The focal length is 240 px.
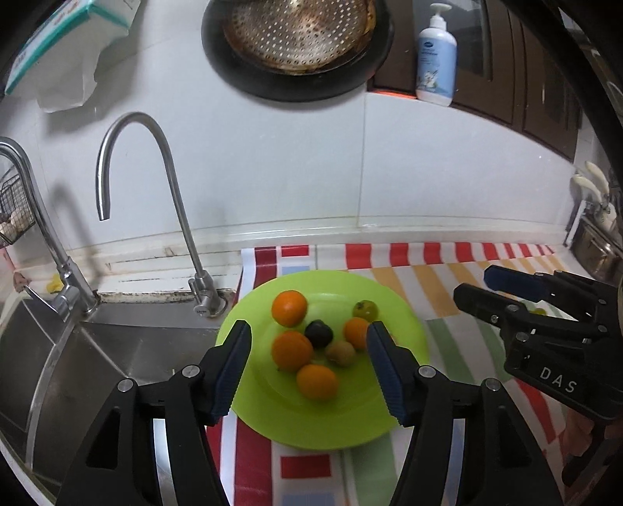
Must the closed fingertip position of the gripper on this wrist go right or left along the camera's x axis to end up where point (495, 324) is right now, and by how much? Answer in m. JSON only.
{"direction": "right", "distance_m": 0.101}

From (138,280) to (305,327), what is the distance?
0.305 metres

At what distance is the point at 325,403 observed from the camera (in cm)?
19.1

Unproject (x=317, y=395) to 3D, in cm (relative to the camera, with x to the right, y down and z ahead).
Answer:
(0.8, 11.2, 18.3)

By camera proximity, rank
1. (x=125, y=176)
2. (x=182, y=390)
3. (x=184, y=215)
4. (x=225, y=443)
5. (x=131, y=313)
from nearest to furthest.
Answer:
(x=182, y=390), (x=225, y=443), (x=184, y=215), (x=125, y=176), (x=131, y=313)

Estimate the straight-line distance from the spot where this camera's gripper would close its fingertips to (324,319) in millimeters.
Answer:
145

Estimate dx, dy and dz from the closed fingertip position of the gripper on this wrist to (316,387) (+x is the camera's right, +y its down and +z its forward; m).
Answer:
(0.007, 0.068, 0.053)

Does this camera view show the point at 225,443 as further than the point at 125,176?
No

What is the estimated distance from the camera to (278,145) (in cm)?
28.0

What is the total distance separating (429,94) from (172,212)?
1.405 ft

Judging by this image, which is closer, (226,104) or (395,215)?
(226,104)

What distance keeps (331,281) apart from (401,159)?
20.0cm

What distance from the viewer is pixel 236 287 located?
1.087 feet

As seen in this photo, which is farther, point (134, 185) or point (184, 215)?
point (134, 185)

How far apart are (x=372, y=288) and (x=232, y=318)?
0.563ft

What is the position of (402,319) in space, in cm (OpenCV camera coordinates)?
(10.6, 6.2, 25.1)

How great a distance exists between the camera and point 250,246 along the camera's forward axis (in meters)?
0.350

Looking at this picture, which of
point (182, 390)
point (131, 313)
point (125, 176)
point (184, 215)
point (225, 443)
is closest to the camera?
point (182, 390)

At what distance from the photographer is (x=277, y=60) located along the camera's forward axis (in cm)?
18.2

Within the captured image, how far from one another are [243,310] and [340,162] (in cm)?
22.7

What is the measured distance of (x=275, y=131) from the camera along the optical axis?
26.8cm

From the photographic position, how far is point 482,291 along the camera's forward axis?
116 mm

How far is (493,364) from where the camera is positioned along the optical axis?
0.202 meters

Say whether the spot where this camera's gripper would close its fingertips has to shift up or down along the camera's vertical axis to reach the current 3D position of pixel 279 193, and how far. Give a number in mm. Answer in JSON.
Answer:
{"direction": "up", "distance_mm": 133}

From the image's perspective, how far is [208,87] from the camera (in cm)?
21.8

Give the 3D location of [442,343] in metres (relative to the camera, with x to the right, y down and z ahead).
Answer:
(0.156, 0.093, 0.238)

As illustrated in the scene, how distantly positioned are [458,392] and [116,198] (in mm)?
456
